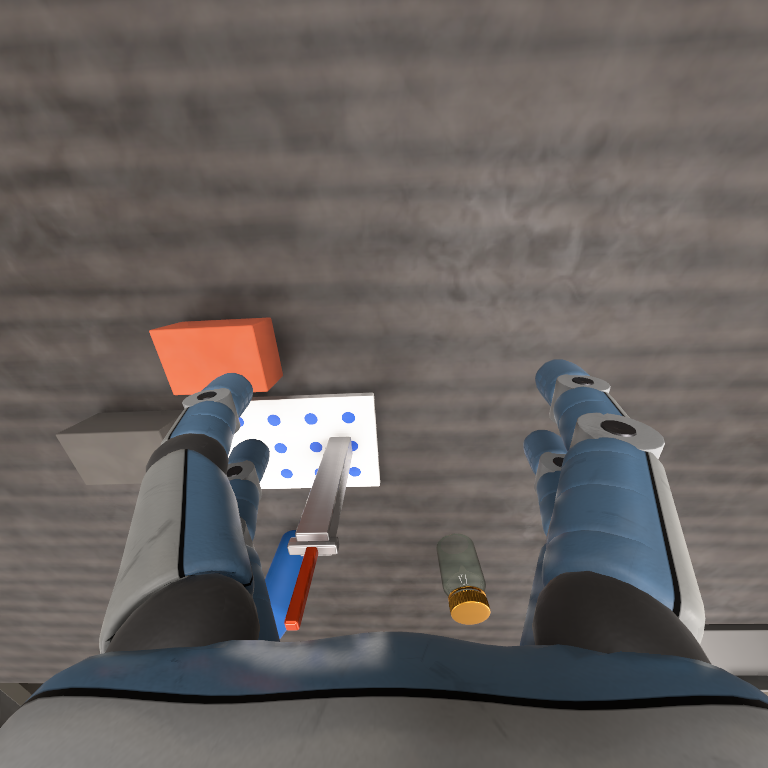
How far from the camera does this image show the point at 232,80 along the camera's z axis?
9.53 inches

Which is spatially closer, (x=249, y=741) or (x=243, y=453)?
(x=249, y=741)

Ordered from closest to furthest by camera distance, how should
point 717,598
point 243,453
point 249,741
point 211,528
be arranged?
point 249,741 < point 211,528 < point 243,453 < point 717,598

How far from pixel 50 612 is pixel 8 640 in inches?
7.50

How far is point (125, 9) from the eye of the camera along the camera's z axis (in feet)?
0.742

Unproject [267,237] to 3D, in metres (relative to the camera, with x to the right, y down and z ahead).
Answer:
(-0.124, -0.156, 0.290)

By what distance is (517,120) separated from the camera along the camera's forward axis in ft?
0.817

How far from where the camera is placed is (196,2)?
224 mm

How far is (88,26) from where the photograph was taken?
9.08 inches

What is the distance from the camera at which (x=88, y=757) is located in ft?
0.072

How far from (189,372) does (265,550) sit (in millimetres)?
360

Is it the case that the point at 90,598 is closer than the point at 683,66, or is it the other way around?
the point at 683,66

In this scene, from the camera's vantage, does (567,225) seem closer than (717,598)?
Yes

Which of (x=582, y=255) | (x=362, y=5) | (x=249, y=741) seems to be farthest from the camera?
(x=582, y=255)

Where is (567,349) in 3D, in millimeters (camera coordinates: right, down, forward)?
(223, -42, 331)

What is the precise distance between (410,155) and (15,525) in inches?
32.91

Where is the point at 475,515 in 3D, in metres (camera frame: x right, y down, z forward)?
(0.148, 0.213, 0.441)

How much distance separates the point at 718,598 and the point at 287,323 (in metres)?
0.902

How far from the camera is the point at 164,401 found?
370 millimetres

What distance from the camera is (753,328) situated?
1.041 feet

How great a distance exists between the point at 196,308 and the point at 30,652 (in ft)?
3.259

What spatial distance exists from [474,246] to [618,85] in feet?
0.547

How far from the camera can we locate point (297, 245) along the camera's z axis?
0.960ft
